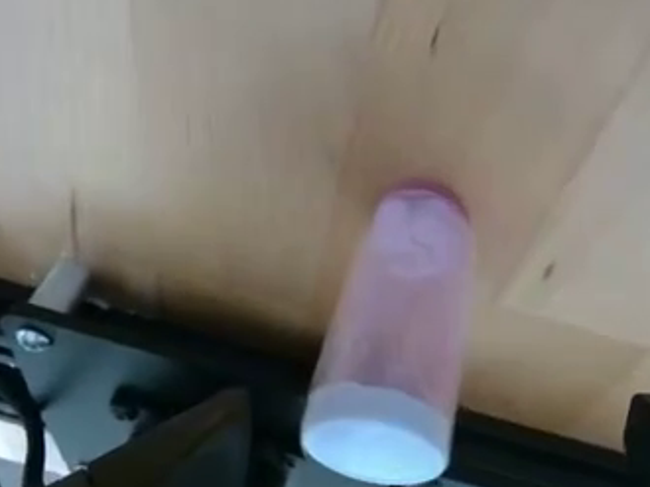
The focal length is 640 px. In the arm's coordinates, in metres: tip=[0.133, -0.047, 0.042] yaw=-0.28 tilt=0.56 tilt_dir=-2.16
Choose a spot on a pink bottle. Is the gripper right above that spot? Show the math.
Pink bottle: pixel (390, 336)
Going straight down, the gripper lands at: (445, 381)
Error right in the picture ~ -0.011 m
Error up in the picture ~ 0.001 m
Picture right, in the arm's axes = (cos(yaw), sin(yaw)) = (cos(-0.28), sin(-0.28)) = (0.961, -0.276)
Picture up, in the arm's axes = (-sin(yaw), cos(yaw)) = (0.276, 0.961)
Move = error right * picture right + error up * picture up = -0.011 * (0.961, -0.276) + 0.001 * (0.276, 0.961) = (-0.010, 0.004) m
New position = tip + move = (0.133, -0.047) + (-0.010, 0.004) = (0.123, -0.043) m
Distance to move = sqrt((-0.010)**2 + 0.004**2) = 0.011 m
Lined up (within 0.02 m)? 0.011 < 0.02, so yes
